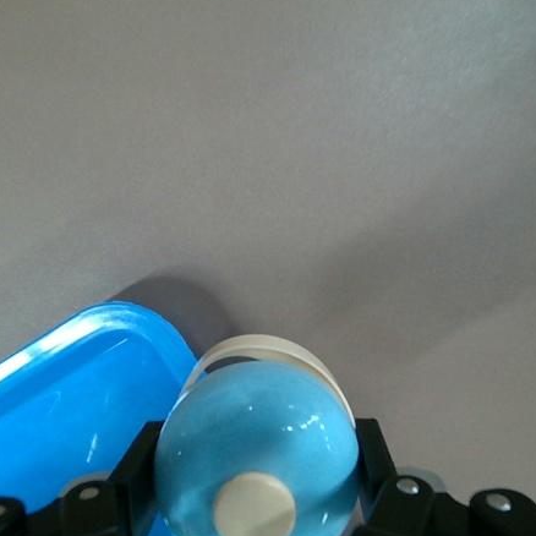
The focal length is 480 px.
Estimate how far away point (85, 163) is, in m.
0.241
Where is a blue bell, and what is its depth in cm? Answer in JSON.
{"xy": [256, 466], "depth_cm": 11.3}
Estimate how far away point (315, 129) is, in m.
0.235
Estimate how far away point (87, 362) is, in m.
0.252
